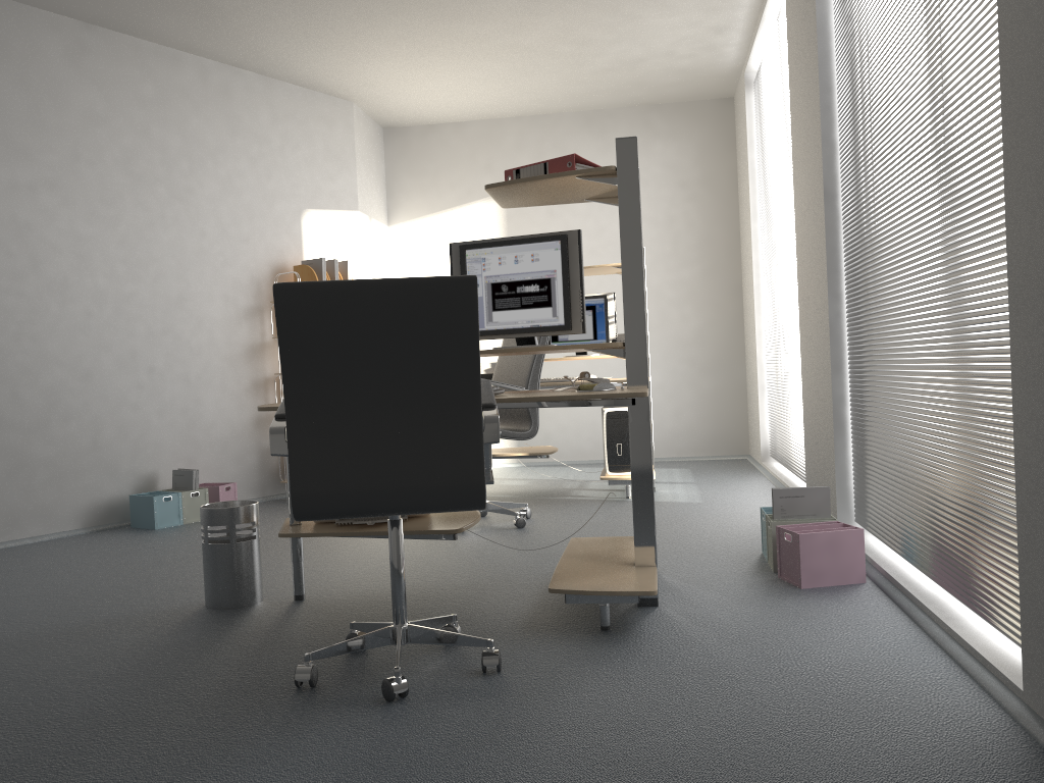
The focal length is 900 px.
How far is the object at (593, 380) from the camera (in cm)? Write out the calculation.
Opposite edges: (577, 380), (610, 380)
True size ≈ 11.5 cm
Apparent size = 610 − 577 = 33 px
Depth = focal length × true size ÷ apparent size = 900 × 11.5 ÷ 33 = 313.6 cm
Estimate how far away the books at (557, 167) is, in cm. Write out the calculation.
Opposite edges: (504, 176), (595, 163)
True size ≈ 33.5 cm
Apparent size = √((595 − 504)² + (176 − 163)²) = 92 px
Depth = focal length × true size ÷ apparent size = 900 × 33.5 ÷ 92 = 327.7 cm
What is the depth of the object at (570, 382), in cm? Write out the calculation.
Opposite edges: (549, 380), (593, 380)
True size ≈ 15.5 cm
Apparent size = 593 − 549 = 44 px
Depth = focal length × true size ÷ apparent size = 900 × 15.5 ÷ 44 = 317.0 cm
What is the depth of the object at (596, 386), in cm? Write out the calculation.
Opposite edges: (576, 387), (615, 385)
True size ≈ 12.6 cm
Apparent size = √((615 − 576)² + (387 − 385)²) = 39 px
Depth = focal length × true size ÷ apparent size = 900 × 12.6 ÷ 39 = 290.8 cm
